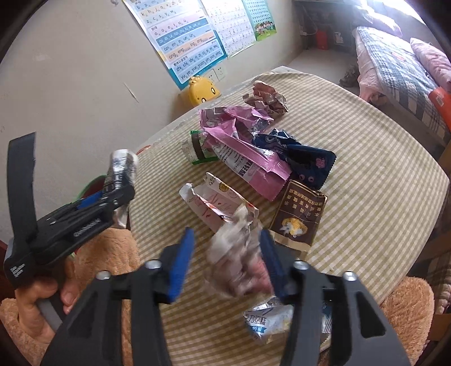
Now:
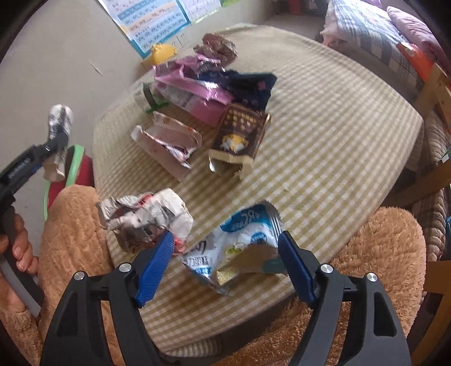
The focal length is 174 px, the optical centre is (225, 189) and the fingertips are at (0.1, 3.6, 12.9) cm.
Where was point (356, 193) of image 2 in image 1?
[387, 270]
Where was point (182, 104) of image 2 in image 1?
[239, 171]
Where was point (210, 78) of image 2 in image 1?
[267, 143]
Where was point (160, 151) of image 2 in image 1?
[212, 217]
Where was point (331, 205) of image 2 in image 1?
[366, 282]
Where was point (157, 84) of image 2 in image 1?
[207, 137]
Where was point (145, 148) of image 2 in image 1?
[195, 210]
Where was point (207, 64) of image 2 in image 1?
[260, 122]
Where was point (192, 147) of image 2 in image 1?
[249, 221]
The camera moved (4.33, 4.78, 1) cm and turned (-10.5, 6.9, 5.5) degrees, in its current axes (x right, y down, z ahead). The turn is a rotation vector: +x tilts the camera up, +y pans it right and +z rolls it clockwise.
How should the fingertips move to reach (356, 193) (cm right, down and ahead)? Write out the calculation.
Same point in image 1: (387, 270)
Lens distortion: too large to triangulate
Depth ≈ 14.1 cm
Right of the camera ≈ 13.4 cm
Down from the camera ≈ 0.4 cm
Offset = (right, down, depth) − fingertips = (13.4, 0.4, 14.1) − (0.1, 3.6, 12.9) = (13.3, -3.2, 1.2) cm
Is that point where the fingertips would close? no
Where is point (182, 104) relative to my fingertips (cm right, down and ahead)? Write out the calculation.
Same point in image 1: (239, 171)
Lens distortion: too large to triangulate
Depth ≈ 19.8 cm
Right of the camera ≈ -5.5 cm
Down from the camera ≈ -10.9 cm
Offset = (right, down, depth) − fingertips = (-5.5, -10.9, 19.8) − (0.1, 3.6, 12.9) = (-5.6, -14.5, 6.9) cm
Is that point where the fingertips would close? no
